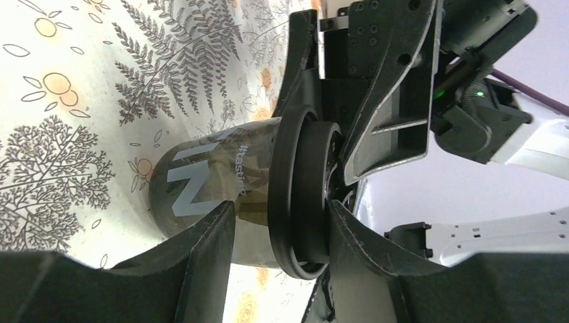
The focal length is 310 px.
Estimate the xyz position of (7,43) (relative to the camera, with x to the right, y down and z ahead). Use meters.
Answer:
(-0.111, -0.047, 0.124)

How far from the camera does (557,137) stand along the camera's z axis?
0.920 feet

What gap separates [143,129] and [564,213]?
18.60 inches

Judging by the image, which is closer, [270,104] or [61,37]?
[61,37]

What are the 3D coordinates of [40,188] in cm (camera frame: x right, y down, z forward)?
(-10.5, 1.2, 13.2)

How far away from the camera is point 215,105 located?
24.7cm

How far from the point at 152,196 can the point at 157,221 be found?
0.016 metres

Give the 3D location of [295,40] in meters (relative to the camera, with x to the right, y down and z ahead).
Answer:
(0.008, -0.090, 0.233)

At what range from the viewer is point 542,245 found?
36.5cm

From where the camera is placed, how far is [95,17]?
0.157 metres

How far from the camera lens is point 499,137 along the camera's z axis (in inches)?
11.22

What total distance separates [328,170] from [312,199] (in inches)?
0.85

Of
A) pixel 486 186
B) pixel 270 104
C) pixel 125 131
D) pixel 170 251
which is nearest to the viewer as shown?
pixel 170 251

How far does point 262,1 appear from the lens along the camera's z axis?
0.327 meters

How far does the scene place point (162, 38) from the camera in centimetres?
19.9

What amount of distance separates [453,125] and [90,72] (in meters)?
0.277

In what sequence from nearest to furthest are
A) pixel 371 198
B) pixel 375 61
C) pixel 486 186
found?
pixel 375 61 → pixel 486 186 → pixel 371 198

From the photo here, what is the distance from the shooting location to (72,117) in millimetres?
145

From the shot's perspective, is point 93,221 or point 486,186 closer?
point 93,221

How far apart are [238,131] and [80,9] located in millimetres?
96

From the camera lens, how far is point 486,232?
0.410 meters

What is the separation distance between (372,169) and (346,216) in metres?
0.075
